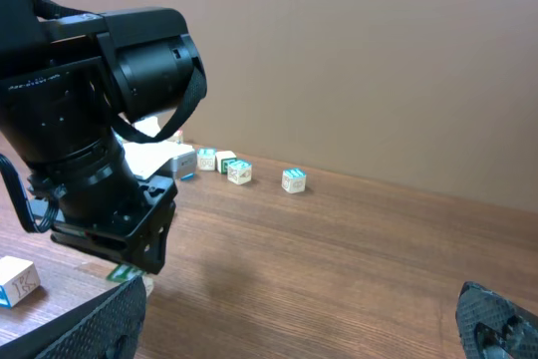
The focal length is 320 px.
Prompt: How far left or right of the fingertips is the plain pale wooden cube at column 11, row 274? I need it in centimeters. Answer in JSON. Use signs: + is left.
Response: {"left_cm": 26.1}

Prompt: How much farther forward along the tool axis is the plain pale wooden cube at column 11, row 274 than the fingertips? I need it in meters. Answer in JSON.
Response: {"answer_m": 0.152}

